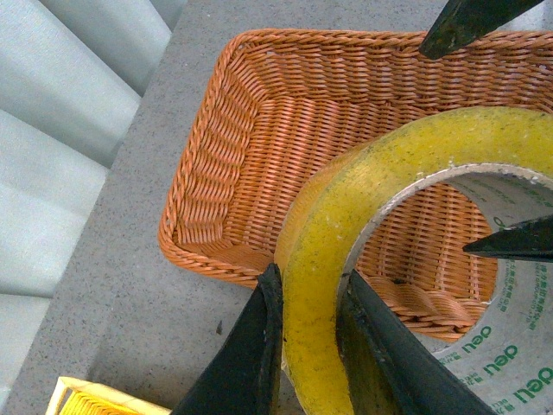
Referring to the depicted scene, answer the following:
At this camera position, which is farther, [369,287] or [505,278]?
[505,278]

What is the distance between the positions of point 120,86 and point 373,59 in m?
0.301

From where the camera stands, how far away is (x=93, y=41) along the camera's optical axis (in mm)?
393

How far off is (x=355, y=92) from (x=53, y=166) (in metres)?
0.321

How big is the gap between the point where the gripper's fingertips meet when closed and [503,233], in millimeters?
78

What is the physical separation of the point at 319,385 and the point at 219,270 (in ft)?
0.618

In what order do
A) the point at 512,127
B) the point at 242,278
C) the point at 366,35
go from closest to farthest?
1. the point at 512,127
2. the point at 242,278
3. the point at 366,35

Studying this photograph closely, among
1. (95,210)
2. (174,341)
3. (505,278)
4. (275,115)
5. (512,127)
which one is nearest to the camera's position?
(512,127)

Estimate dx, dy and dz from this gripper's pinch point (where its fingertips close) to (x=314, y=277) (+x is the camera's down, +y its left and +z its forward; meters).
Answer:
(-0.002, 0.001, -0.015)

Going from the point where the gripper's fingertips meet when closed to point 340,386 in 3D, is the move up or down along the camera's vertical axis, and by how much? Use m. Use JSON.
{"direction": "down", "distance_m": 0.027}

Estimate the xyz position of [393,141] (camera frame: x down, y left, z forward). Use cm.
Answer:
(-1.8, -2.9, 8.5)

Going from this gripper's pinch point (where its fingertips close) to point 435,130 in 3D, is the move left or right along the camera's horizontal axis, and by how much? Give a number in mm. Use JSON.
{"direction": "right", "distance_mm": 29}

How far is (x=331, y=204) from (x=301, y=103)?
0.293 meters

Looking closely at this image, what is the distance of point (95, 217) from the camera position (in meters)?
0.408

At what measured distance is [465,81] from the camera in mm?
290

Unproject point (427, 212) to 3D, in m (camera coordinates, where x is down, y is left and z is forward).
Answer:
(0.000, -0.128, 0.292)

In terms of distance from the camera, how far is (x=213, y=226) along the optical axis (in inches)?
13.10

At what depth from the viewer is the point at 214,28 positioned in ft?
1.501

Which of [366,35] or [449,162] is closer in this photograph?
[449,162]

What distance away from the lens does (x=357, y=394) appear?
0.081 m

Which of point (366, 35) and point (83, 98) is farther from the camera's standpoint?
point (83, 98)

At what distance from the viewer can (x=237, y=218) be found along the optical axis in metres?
0.343

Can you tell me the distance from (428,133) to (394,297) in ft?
0.628

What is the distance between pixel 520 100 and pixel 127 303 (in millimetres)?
410

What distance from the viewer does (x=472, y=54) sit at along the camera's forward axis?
0.273 metres

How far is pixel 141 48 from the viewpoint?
1.495 feet

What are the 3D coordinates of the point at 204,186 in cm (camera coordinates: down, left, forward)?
(-2.5, 6.8, 32.8)
